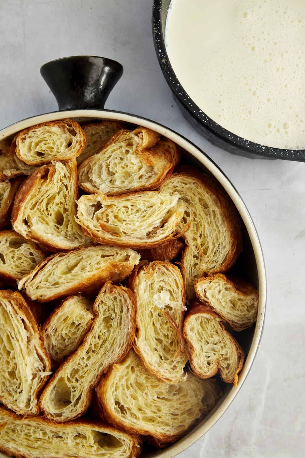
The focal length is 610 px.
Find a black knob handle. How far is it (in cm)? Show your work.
Position in the image: (81, 80)
Opposite edges: (45, 81), (119, 79)
Size in pixels = √((119 − 45)² + (81 − 79)²) = 74 px
Actual size ≈ 5.0 cm
Distance = focal length × actual size / size in pixels = 610 × 5.0 / 74 = 41.2 cm
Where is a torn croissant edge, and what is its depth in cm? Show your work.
Position in the image: (191, 348)
Opposite edges: (193, 302), (234, 386)
Size in pixels = √((234 − 193)² + (386 − 302)²) = 93 px
Actual size ≈ 6.6 cm
Distance = focal length × actual size / size in pixels = 610 × 6.6 / 93 = 43.3 cm
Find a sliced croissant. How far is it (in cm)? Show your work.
Position in the image: (92, 354)
Opposite edges: (53, 419), (130, 291)
Size in pixels = √((130 − 53)² + (419 − 291)²) = 149 px
Actual size ≈ 10.6 cm
Distance = focal length × actual size / size in pixels = 610 × 10.6 / 149 = 43.4 cm
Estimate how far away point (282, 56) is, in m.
0.46
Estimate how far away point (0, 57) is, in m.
0.49
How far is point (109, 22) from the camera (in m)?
0.49
